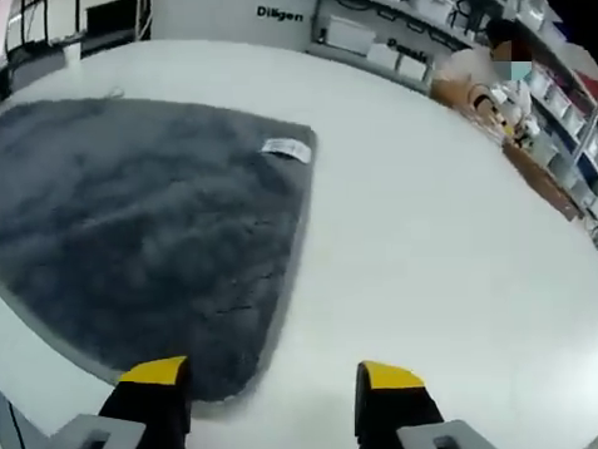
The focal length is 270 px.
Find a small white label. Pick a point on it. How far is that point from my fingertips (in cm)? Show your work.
Where the fingertips would meet: at (284, 347), depth ~ 12.8 cm
Small white label: at (291, 148), depth ~ 28.4 cm
Ahead = object depth - fingertip depth = 28.4 - 12.8 = 15.6 cm
Right of the fingertips ~ 2.1 cm
Down from the fingertips ~ -15.7 cm
Distance = sqrt(ahead**2 + right**2 + down**2) = sqrt(15.6**2 + 2.1**2 + (-15.7)**2) = 22.2 cm
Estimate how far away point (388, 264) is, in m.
0.196
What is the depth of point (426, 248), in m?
0.215
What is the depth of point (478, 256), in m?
0.222
